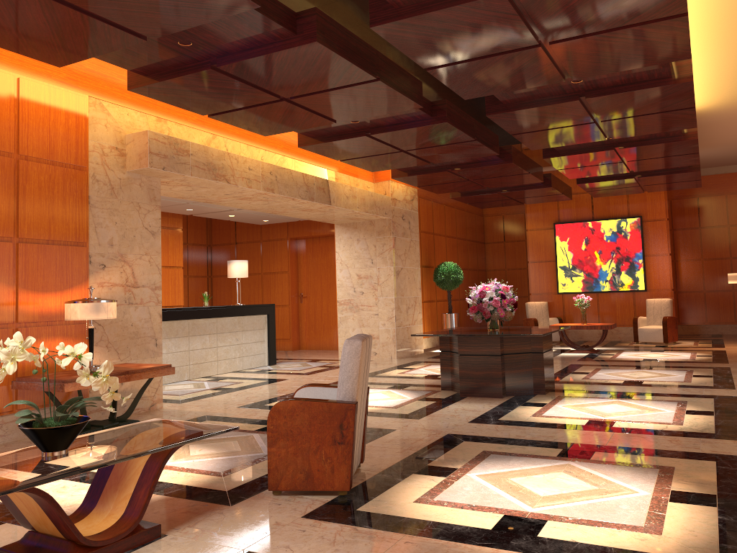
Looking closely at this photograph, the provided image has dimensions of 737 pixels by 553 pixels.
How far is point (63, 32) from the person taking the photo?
479 cm

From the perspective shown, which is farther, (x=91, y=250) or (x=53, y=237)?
(x=91, y=250)

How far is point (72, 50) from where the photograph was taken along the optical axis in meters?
5.15

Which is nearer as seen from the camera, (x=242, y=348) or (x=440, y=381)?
(x=440, y=381)

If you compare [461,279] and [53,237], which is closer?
[53,237]

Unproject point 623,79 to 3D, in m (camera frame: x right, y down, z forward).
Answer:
(2.64, -1.78, 6.61)

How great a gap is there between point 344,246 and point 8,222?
24.9 feet

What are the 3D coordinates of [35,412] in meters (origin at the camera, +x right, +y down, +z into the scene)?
(-3.19, 1.55, 6.12)

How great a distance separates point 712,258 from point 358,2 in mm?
13213

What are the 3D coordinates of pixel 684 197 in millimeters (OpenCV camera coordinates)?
(8094, -1364, 16318)

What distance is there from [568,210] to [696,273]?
380cm

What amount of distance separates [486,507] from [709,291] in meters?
14.6

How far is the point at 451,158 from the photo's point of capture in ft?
31.8

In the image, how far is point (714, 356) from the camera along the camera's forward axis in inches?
430

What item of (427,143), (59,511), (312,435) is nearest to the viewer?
(59,511)

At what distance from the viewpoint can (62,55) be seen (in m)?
5.23

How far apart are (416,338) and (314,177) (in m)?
4.66

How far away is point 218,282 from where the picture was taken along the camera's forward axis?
16210 mm

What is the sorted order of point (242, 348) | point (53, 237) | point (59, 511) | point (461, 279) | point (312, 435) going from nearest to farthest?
point (59, 511)
point (312, 435)
point (53, 237)
point (242, 348)
point (461, 279)

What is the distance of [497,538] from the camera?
3.17 m

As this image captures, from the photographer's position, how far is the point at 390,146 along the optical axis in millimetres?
8838

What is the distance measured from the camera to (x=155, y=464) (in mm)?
3412

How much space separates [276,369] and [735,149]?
11.0 m
